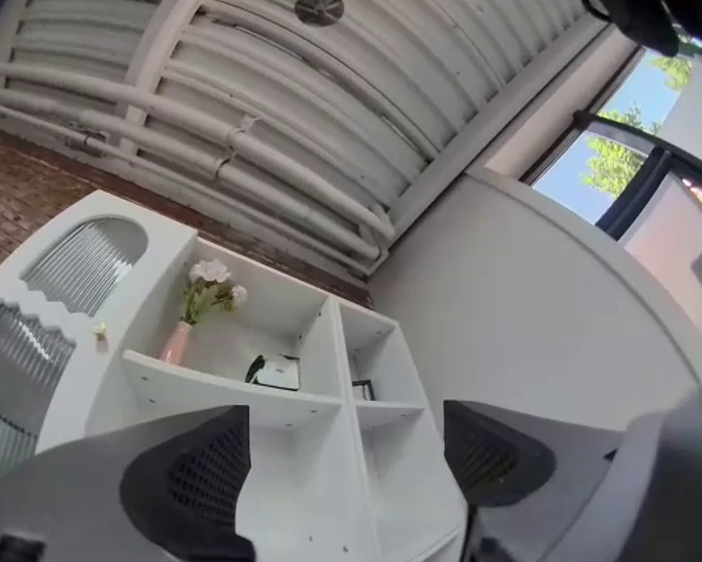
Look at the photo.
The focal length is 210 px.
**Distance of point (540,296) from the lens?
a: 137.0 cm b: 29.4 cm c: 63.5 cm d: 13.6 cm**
c

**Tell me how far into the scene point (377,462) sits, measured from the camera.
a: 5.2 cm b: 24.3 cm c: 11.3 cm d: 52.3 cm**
d

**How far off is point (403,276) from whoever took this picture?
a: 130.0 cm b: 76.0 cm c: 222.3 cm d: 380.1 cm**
a

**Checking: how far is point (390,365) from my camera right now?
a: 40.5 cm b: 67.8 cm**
b

